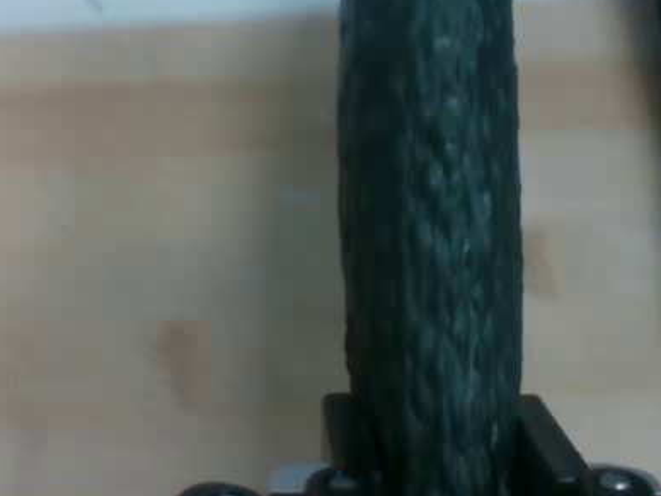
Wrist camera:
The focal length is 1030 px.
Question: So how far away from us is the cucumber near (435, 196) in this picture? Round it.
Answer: About 16cm from the camera.

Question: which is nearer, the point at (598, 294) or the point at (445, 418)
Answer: The point at (445, 418), it seems.

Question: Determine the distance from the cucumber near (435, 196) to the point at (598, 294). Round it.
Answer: Roughly 12cm in a straight line.

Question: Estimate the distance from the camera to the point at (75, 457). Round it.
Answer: About 25cm.

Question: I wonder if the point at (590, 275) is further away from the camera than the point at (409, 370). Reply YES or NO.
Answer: YES.

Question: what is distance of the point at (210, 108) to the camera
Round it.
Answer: About 28cm.

